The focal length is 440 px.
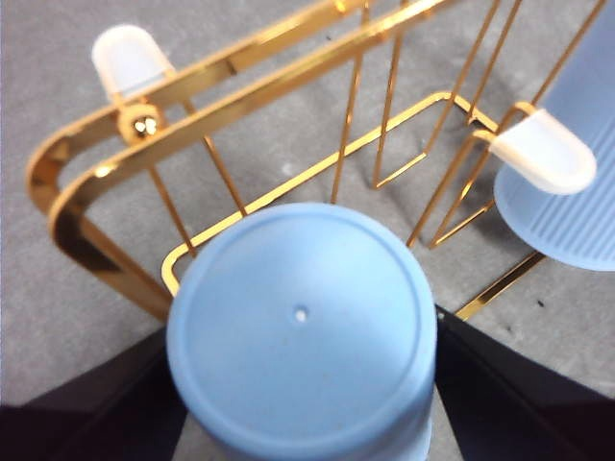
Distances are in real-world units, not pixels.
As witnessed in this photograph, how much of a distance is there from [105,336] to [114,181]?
0.189 metres

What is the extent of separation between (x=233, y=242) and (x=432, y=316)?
0.046 m

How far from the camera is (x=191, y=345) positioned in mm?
86

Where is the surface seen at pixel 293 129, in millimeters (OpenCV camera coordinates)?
(-15, -73, 312)

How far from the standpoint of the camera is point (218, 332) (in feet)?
0.287

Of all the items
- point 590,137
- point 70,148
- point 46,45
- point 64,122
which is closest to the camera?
point 70,148

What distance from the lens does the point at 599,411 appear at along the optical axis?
6.4cm

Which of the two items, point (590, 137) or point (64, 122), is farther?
point (64, 122)

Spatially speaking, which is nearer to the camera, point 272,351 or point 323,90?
point 272,351

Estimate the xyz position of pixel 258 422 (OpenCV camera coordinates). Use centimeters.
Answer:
(-1.0, 3.4, 7.8)

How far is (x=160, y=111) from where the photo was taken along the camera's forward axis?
109mm

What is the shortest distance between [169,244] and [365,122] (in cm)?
15.9

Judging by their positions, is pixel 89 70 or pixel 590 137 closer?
pixel 590 137

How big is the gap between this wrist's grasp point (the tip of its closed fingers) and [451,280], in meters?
0.150

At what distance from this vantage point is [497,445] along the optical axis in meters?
0.092

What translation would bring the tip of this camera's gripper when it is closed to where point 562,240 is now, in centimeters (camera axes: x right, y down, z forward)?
(11.6, -2.2, 7.2)

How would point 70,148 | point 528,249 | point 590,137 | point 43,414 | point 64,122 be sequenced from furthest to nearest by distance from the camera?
point 64,122 → point 528,249 → point 590,137 → point 70,148 → point 43,414

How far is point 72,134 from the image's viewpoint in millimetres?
92

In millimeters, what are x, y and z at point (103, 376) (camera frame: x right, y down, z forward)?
(-43, 29, 89)

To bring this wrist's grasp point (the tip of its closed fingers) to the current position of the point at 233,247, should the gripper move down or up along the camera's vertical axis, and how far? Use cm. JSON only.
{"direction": "up", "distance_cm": 2.3}

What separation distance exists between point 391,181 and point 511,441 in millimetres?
216

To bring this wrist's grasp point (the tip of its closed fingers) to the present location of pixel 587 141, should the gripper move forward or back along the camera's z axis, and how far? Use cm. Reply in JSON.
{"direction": "forward", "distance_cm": 3.9}

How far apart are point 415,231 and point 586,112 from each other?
0.357 feet

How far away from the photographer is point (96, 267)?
0.101 m

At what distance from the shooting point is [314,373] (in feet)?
0.270

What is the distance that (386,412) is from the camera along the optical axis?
78 mm

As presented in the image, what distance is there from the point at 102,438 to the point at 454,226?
0.236 metres
